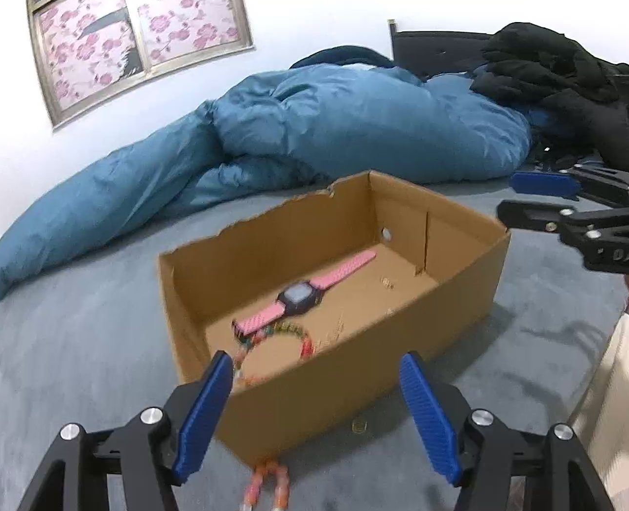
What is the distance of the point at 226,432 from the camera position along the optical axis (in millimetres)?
160

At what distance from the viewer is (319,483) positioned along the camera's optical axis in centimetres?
18.4

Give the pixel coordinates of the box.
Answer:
(281,332)

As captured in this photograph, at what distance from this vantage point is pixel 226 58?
158.1cm

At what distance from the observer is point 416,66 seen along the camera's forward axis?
1.334 metres

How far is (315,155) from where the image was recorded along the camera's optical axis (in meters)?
0.564

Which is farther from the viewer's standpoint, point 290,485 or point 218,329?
point 218,329

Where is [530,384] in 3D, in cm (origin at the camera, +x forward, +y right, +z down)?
(21.1, 20.5, 11.6)

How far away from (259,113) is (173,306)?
0.454 metres

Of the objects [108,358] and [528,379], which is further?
[108,358]

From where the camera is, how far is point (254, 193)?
2.360ft

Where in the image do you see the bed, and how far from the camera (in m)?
[263, 494], 0.179 m

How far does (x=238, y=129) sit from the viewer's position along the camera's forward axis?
1.962 ft

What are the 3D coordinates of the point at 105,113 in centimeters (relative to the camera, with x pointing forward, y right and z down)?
(137.1, -126.5, -90.9)

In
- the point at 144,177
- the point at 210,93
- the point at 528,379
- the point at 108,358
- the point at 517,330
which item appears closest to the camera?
the point at 528,379

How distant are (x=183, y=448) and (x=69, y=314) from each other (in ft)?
1.848

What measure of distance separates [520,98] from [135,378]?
40.49 inches

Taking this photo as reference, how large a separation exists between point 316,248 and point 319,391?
24.5 centimetres

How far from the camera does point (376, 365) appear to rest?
8.09 inches
